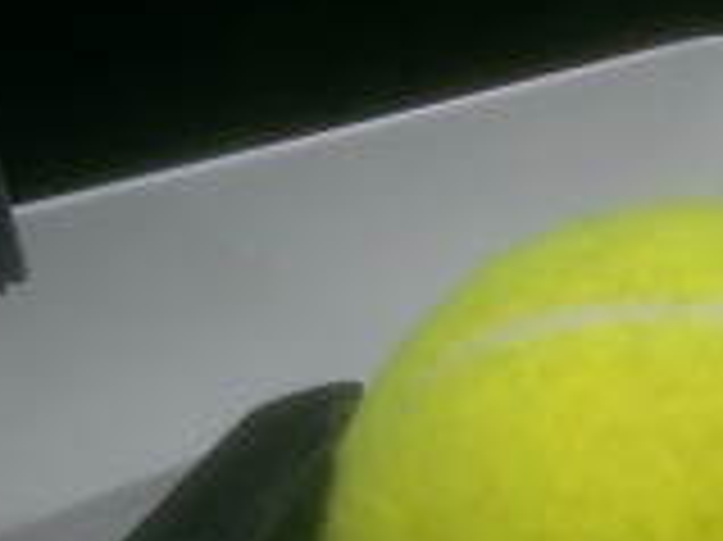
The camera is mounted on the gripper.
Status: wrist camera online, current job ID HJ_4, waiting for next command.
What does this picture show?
It shows a close-up of a yellow-green tennis ball beside a dark gripper finger, with a pale grey surface and darkness behind.

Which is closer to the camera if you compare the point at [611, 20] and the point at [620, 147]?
The point at [620, 147].

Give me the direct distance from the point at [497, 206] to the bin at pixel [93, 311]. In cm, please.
10.8 centimeters.

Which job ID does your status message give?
The job ID is HJ_4.

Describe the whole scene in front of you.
A fuzzy yellow-green tennis ball with a pale curved seam fills the lower right, partly cut off by the frame. A dark gripper finger is next to it at the bottom, and part of another dark object shows at the left edge. Behind them is a smooth, pale grey surface with a bright edge, and the area above it is almost black.

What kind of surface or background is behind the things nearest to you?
There is a smooth, pale grey or white surface with a straight edge, and it's nearly black beyond that.

